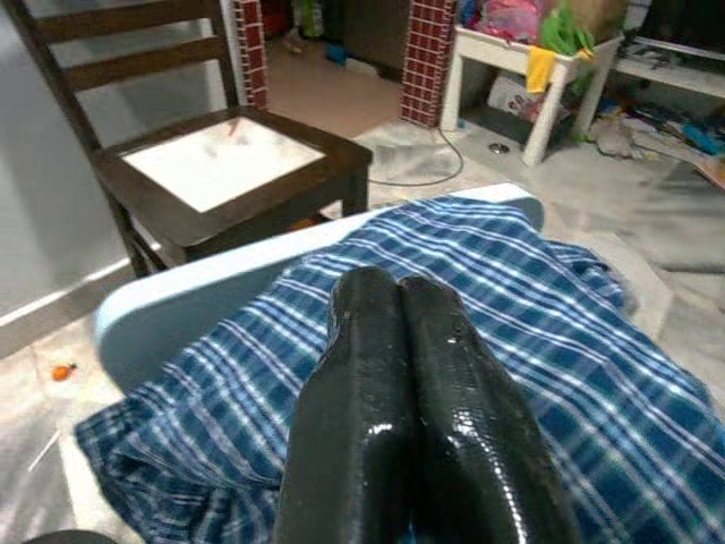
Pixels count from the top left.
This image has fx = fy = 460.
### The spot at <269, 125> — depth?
0.962 m

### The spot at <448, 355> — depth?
0.065 m

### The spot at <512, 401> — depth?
0.061 m

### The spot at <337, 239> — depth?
0.347 m

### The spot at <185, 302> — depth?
0.310 m

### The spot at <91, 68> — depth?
0.811 m

